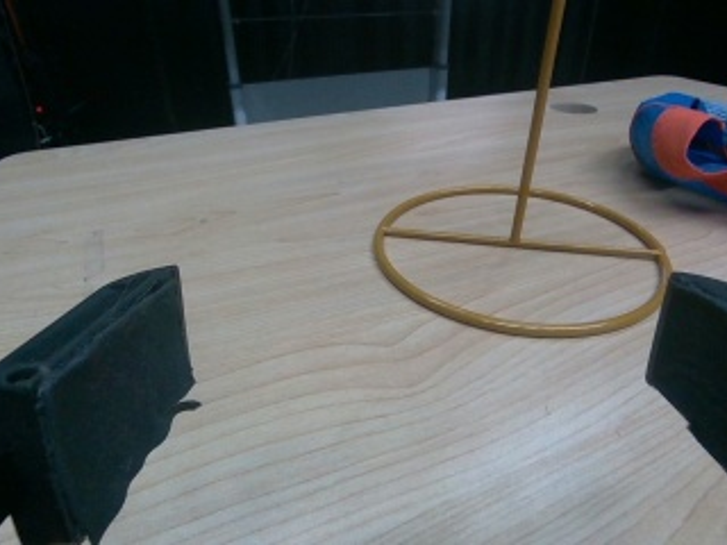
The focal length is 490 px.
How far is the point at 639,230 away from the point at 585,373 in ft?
0.437

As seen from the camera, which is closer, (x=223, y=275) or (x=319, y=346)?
(x=319, y=346)

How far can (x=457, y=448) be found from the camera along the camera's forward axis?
167 mm

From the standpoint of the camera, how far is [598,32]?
1453mm

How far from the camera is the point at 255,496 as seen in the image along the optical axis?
154 millimetres

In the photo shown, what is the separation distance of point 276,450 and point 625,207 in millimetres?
277

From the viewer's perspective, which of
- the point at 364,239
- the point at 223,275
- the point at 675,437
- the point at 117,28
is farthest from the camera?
the point at 117,28

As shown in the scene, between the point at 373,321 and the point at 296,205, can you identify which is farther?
the point at 296,205

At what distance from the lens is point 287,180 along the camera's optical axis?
37.1 centimetres

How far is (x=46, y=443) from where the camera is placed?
57 mm

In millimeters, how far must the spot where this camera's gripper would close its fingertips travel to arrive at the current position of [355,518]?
75

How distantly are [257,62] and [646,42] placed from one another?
1271 mm

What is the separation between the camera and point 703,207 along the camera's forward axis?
1.055 ft

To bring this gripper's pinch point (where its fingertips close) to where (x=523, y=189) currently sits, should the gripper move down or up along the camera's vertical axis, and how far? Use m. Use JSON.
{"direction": "up", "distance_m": 0.052}

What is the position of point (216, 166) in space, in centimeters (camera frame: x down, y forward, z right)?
(-8.5, 39.7, -11.7)

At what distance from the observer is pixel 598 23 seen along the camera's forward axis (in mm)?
1442

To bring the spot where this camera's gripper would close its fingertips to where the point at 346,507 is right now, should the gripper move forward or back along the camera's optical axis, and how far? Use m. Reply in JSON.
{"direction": "forward", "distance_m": 0.036}

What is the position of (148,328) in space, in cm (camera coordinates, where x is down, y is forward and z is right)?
(0.9, 7.7, -3.3)

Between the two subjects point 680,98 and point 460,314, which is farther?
point 680,98

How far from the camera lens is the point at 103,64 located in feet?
5.044

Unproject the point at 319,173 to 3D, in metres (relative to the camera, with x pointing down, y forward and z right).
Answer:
(-0.076, 0.382, -0.034)

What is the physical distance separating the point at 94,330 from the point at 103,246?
9.94 inches

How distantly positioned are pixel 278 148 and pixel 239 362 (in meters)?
0.273

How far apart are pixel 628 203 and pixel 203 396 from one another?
0.292 meters

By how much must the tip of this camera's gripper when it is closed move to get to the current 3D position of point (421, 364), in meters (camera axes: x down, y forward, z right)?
(0.030, 0.088, 0.012)

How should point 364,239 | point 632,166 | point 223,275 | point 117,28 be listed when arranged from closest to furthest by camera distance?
point 223,275 → point 364,239 → point 632,166 → point 117,28

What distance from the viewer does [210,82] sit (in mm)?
1600
